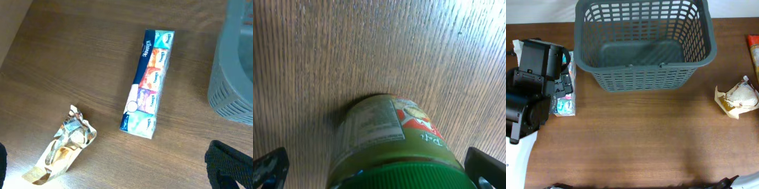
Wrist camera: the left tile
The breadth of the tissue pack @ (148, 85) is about 2.7 inches.
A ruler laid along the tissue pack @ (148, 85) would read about 10.5 inches.
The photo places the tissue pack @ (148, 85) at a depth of 16.9 inches.
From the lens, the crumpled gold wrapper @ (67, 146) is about 17.7 inches away.
